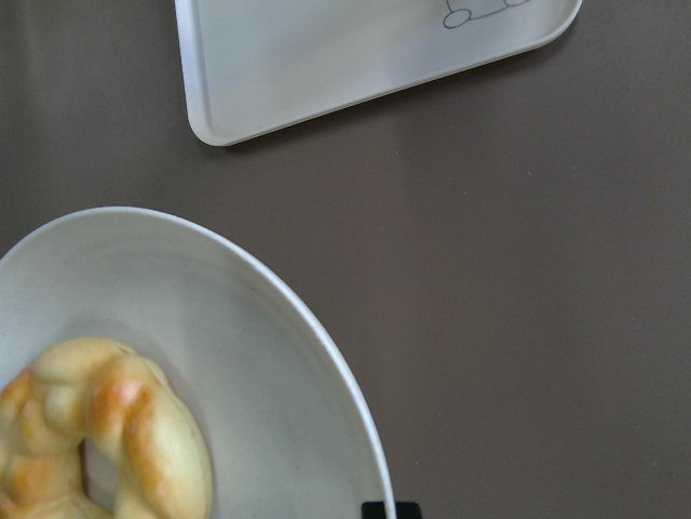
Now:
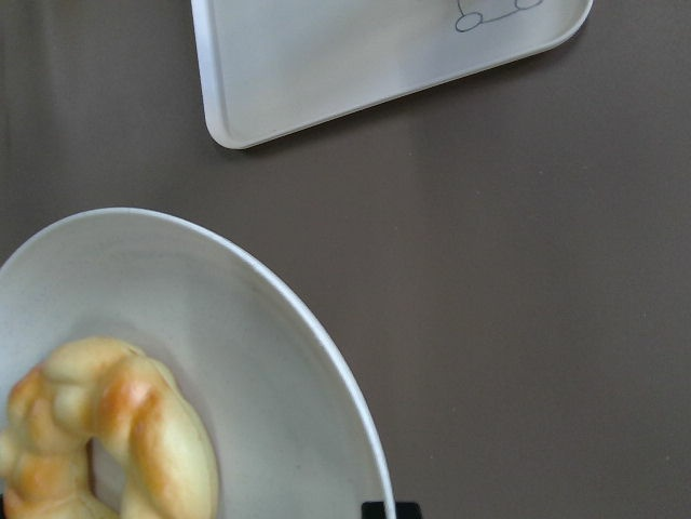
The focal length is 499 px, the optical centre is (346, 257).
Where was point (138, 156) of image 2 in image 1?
[119, 152]
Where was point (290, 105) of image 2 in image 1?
[275, 102]
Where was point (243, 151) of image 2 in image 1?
[226, 149]
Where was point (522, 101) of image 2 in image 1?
[509, 100]
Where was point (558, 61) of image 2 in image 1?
[547, 59]
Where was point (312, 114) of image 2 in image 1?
[297, 111]
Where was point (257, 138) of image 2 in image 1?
[240, 136]
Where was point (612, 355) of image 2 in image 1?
[599, 359]
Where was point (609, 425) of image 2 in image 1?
[595, 431]
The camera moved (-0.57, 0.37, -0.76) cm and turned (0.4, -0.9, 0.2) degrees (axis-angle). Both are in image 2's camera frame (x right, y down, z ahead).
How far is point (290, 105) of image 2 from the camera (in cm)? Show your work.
Match in image 1: (275, 102)
Lens distortion: small
Corrected for the turn = (275, 102) rotated by (-0.4, 0.9, -0.2) degrees = (283, 106)
Disparity in x = 283 - 290 = -7 px, too small to triangulate
Depth by eye ≈ 40.4 cm
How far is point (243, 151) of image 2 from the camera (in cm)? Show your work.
Match in image 1: (226, 149)
Lens distortion: small
Corrected for the turn = (226, 149) rotated by (-0.4, 0.9, -0.2) degrees = (234, 153)
Disparity in x = 234 - 243 = -9 px, too small to triangulate
Depth by eye ≈ 42.5 cm
